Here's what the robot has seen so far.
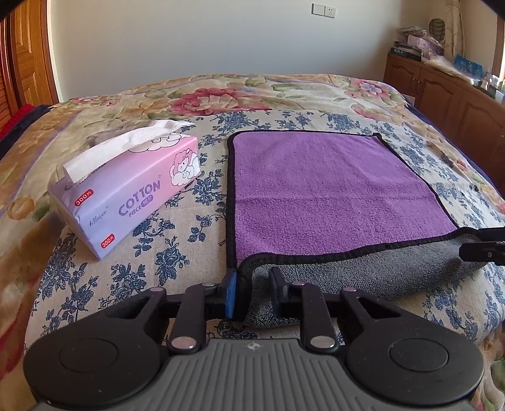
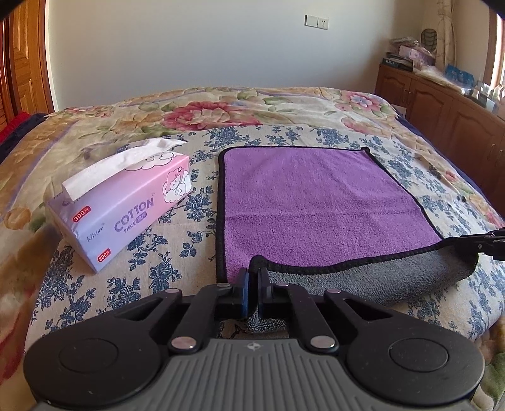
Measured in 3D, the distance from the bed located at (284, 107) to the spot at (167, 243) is 0.641 meters.
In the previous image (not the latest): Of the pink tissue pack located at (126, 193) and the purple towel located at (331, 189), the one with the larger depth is the purple towel.
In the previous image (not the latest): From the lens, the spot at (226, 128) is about 0.401 meters away.
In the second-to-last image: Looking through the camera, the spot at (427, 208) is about 0.247 meters away.
